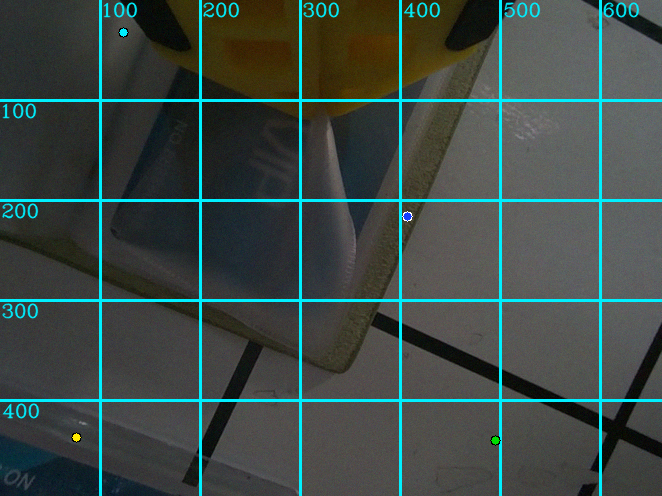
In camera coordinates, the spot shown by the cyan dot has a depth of nine centimetres.
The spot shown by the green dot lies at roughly eleven centimetres from the camera.
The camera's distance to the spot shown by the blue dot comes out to ten centimetres.
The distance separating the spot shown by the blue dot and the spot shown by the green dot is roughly seven centimetres.
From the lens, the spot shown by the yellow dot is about ten centimetres away.
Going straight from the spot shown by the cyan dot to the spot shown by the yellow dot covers ten centimetres.
